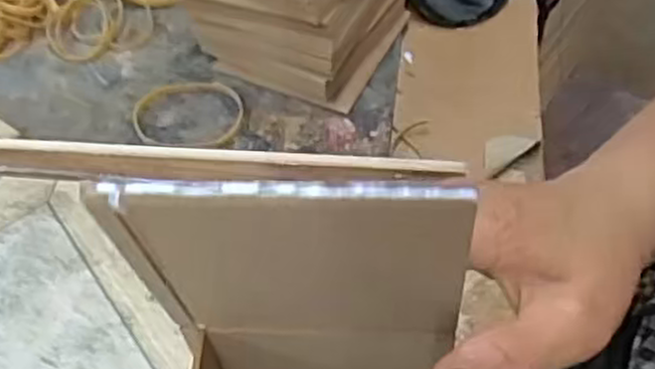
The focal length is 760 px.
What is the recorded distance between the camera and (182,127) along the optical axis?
0.504m

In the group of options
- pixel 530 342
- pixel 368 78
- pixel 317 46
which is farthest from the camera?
pixel 368 78

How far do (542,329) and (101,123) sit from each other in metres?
0.350

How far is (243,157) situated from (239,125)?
0.045 meters

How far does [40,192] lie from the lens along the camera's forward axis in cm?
48.4

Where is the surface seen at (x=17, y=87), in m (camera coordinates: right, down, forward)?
(-0.219, -0.069, 0.537)

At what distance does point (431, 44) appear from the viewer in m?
0.542

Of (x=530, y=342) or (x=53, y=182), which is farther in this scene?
(x=53, y=182)

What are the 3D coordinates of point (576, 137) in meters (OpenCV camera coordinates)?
(0.298, -0.056, 0.910)

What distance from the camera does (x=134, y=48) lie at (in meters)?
0.546

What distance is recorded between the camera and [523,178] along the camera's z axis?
47.6cm

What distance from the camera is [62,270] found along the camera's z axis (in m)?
0.449

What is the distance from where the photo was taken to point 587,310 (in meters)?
0.254

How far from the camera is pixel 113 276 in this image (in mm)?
446

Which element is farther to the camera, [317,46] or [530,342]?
[317,46]

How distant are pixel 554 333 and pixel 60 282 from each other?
11.77 inches

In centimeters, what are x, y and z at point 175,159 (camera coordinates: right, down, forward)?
(-9.3, -1.6, 46.8)

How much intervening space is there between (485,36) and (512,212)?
316 mm

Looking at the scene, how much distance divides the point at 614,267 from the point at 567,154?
2.177 ft

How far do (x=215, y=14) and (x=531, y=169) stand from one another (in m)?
0.222

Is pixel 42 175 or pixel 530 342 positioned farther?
pixel 42 175

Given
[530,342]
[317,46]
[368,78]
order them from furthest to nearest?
[368,78] > [317,46] > [530,342]

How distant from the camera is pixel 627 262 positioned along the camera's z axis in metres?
0.272
